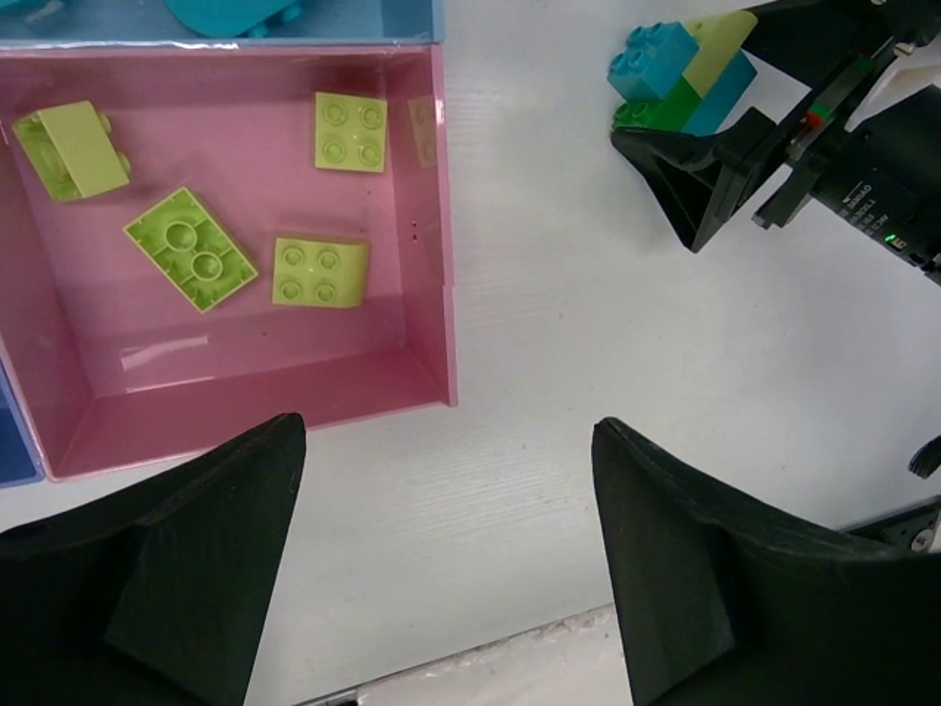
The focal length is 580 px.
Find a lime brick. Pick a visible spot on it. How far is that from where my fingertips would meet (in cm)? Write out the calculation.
Where the fingertips would meet: pixel (443, 427), depth ≈ 14.9 cm
Lime brick: pixel (178, 234), depth ≈ 24.3 cm
Forward = object depth - fingertip depth = 24.3 - 14.9 = 9.4 cm
Right of the fingertips ≈ -11.7 cm
Down from the fingertips ≈ -7.1 cm
Total distance = √(forward² + right² + down²) = √(9.4² + (-11.7)² + (-7.1)²) = 16.6 cm
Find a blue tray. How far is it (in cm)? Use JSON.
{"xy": [31, 22], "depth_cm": 21.7}
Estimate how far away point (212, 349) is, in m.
0.286
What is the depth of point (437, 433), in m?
0.355
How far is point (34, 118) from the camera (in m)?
0.205
